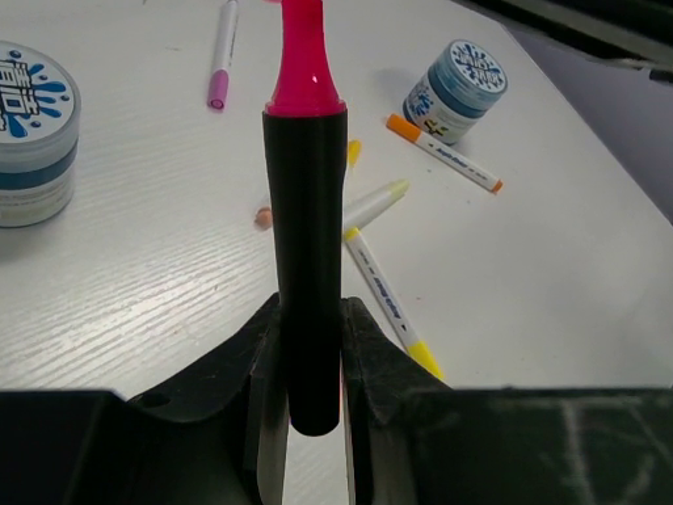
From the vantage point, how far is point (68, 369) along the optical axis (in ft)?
0.82

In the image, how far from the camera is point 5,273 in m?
0.26

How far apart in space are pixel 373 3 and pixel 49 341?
46.8 centimetres

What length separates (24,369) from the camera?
9.56 inches

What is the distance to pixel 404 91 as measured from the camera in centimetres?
49.4

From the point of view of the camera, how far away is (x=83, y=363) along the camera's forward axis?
0.26 metres

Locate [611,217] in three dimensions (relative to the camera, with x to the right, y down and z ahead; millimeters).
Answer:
(301, -39, 556)

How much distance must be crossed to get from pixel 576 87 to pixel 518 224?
0.34 meters

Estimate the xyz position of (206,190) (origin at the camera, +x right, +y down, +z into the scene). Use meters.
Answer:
(-0.085, -0.041, 0.337)

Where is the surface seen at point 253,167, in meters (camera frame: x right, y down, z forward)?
(-0.059, -0.061, 0.365)

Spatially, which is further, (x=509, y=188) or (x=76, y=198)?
(x=509, y=188)

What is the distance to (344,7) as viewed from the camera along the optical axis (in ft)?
1.70

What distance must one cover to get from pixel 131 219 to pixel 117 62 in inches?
5.05

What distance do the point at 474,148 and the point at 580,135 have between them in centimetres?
20.4

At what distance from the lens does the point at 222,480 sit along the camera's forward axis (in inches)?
2.26

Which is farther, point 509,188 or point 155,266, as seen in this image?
point 509,188

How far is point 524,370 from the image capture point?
0.39 m

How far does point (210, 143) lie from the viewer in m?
0.36

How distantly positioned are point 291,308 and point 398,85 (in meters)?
0.42

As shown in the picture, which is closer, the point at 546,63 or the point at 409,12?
the point at 409,12

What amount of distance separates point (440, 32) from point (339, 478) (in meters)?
0.61

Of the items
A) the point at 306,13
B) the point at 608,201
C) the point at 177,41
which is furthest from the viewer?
the point at 608,201

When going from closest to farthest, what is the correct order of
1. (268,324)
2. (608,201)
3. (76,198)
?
(268,324)
(76,198)
(608,201)
